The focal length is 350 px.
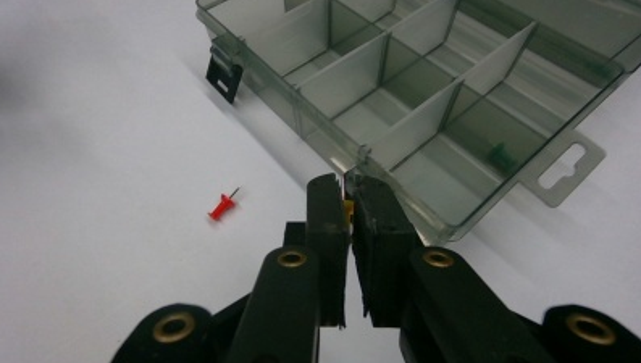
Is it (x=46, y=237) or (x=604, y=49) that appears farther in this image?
(x=604, y=49)

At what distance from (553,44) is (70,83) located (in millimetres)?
299

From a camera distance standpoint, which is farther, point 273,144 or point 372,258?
point 273,144

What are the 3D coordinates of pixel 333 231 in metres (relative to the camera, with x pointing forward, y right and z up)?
(0.073, 0.003, -0.010)

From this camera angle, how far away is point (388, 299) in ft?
0.251

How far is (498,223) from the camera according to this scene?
0.176m

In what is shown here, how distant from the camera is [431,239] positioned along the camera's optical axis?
138 mm

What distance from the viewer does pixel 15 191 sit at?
19.3 cm

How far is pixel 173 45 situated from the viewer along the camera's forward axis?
0.827ft

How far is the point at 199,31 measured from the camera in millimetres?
260

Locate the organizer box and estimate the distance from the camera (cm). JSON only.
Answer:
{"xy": [459, 225], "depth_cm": 13.0}

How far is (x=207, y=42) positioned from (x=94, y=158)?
0.113 metres

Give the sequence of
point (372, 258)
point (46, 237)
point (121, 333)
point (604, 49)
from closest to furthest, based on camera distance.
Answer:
point (372, 258), point (121, 333), point (46, 237), point (604, 49)

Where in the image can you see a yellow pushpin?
[349, 208]

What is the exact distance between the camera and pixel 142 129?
0.212 m

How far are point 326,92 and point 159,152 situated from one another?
0.340 feet

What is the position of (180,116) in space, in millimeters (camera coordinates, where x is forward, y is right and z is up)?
(217, -87, 40)

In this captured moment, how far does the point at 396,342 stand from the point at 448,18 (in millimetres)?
192

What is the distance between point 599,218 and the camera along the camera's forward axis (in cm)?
17.5
